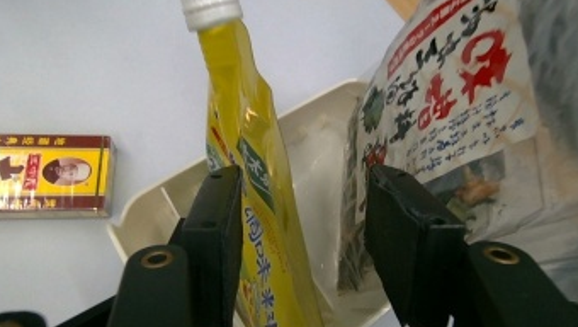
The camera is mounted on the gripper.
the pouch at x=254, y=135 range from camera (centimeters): 13
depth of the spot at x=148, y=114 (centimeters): 32
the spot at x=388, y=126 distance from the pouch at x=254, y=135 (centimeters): 11
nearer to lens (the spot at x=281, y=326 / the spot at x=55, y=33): spot at x=281, y=326
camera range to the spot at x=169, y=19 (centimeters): 36
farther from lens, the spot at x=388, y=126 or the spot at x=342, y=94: spot at x=342, y=94
